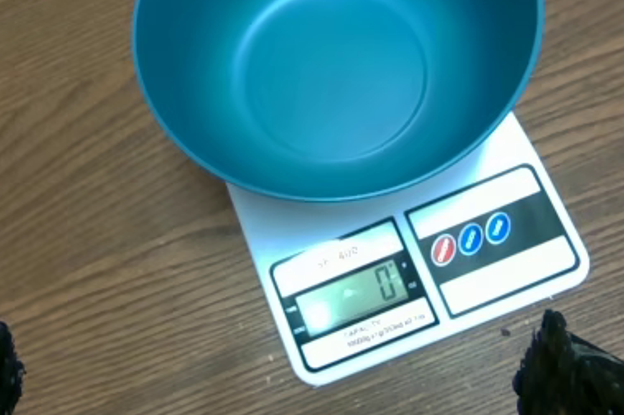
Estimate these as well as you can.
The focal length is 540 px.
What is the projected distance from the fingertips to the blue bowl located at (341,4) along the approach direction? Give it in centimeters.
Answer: The approach depth from the fingertips to the blue bowl located at (341,4) is about 22.9 centimeters.
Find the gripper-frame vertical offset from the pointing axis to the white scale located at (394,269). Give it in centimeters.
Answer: The gripper's vertical error to the white scale located at (394,269), expressed in its own frame, is 9.1 centimeters down.
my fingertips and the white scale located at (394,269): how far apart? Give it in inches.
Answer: The white scale located at (394,269) is located 7.1 inches from the end effector's fingertips.
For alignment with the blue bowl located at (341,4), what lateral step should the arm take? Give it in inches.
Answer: The sideways correction needed to align the end effector with the blue bowl located at (341,4) is 1.3 inches right.
